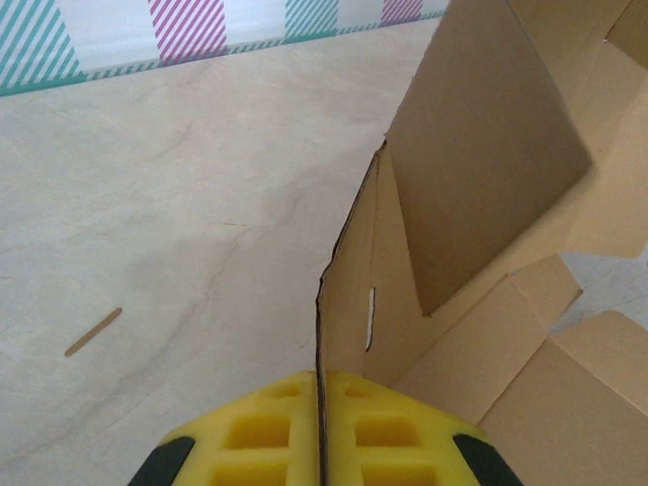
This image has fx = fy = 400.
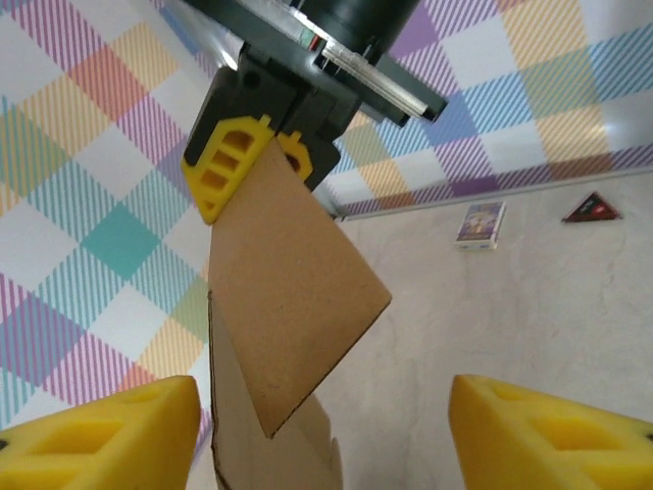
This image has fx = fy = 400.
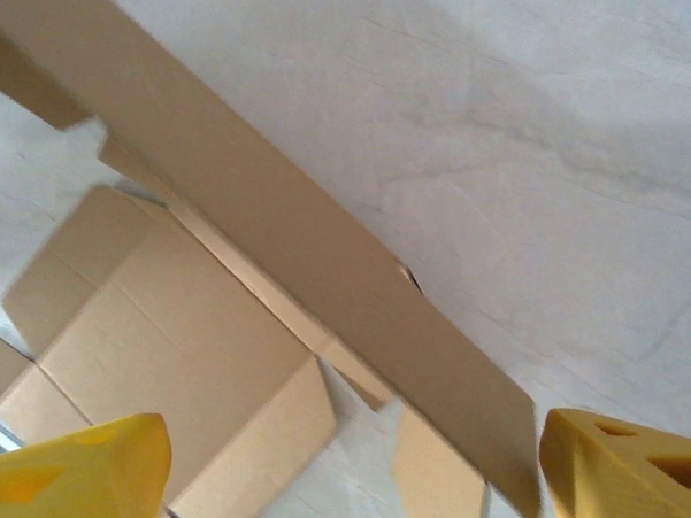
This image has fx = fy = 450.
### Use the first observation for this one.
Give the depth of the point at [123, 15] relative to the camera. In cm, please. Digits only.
42.7

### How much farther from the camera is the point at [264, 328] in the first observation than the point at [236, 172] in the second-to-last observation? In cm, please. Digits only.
10.1

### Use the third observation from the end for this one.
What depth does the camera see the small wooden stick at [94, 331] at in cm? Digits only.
24.3

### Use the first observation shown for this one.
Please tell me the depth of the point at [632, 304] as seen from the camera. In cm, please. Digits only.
30.1

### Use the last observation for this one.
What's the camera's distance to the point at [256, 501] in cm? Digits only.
29.6

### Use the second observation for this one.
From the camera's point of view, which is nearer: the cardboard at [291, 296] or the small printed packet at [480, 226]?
cardboard

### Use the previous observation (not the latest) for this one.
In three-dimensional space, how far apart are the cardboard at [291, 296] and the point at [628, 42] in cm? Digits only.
63.6

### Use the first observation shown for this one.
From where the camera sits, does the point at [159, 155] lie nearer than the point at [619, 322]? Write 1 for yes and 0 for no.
0

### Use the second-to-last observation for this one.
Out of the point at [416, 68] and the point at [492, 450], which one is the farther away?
point at [416, 68]

